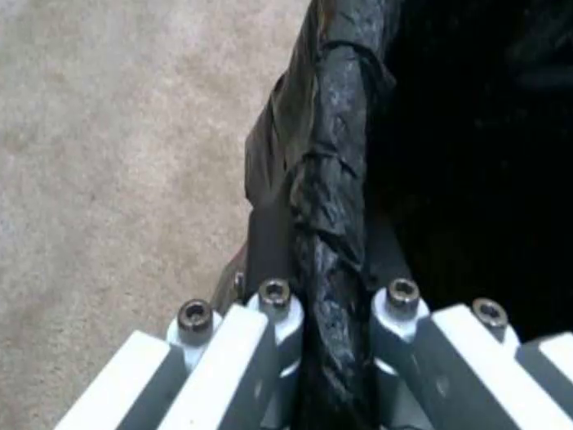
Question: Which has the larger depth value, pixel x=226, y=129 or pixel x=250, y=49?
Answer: pixel x=250, y=49

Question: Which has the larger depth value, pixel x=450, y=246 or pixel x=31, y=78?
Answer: pixel x=31, y=78

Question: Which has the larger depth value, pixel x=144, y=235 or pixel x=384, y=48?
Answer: pixel x=144, y=235

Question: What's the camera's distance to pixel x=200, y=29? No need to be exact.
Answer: 67 centimetres

